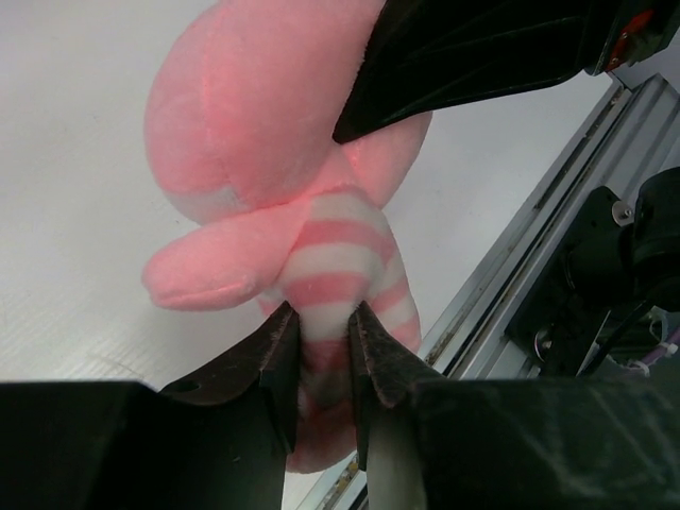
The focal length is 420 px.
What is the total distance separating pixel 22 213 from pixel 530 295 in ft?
1.248

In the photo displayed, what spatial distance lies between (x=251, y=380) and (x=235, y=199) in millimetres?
69

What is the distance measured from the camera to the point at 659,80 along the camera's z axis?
493 millimetres

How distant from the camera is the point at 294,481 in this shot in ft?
0.251

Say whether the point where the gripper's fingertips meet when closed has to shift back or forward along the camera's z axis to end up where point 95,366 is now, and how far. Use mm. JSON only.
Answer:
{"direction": "forward", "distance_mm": 101}

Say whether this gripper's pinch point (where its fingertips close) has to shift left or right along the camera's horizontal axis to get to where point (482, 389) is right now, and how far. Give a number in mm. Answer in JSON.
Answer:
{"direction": "right", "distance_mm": 17}

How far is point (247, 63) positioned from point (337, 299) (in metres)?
0.071

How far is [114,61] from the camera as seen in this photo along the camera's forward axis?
0.996 feet

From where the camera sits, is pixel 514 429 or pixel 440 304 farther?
pixel 440 304

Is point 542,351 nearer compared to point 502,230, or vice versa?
point 542,351

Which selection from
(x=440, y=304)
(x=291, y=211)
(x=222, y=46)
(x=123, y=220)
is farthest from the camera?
(x=440, y=304)

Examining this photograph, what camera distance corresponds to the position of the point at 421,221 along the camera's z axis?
348 millimetres

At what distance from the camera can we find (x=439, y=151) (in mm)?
373

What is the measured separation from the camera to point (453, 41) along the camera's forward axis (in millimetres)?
118

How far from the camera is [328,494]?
0.269 metres

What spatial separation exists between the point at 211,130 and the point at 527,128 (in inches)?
15.16

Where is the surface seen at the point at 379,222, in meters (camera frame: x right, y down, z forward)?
(0.013, -0.014, 0.151)

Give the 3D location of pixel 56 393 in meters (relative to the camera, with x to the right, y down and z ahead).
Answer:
(-0.023, 0.011, 0.033)

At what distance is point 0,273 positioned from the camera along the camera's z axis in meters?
0.248

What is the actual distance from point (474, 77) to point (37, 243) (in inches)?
10.62

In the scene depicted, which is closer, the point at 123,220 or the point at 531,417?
the point at 531,417

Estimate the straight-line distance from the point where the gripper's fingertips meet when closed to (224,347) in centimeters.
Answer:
15.2

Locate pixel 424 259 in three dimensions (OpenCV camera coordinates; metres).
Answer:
(0.067, -0.001, 0.340)

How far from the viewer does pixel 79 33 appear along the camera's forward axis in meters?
0.301

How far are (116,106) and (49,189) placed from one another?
0.247 ft

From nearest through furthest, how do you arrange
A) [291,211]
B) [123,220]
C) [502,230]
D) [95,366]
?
[291,211] → [95,366] → [123,220] → [502,230]

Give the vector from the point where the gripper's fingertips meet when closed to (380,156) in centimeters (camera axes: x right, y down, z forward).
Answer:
(2.0, -5.5, 0.5)
